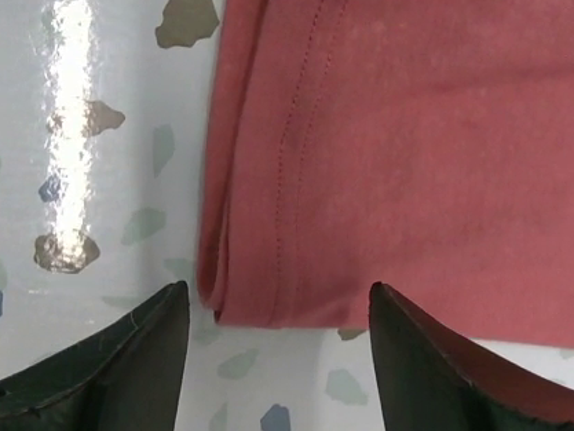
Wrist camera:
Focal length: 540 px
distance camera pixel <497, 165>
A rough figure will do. 7 inches
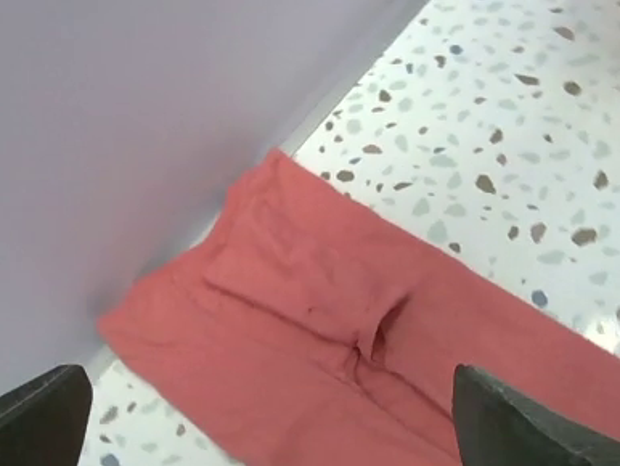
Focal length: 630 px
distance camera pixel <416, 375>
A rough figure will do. 20 inches
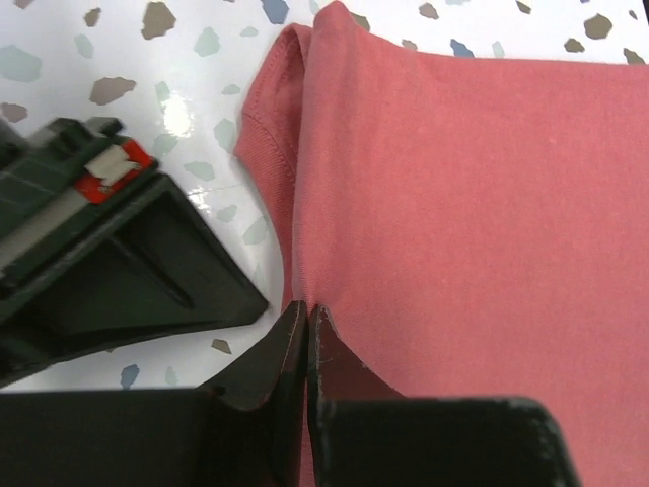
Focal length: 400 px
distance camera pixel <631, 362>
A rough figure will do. 7 inches
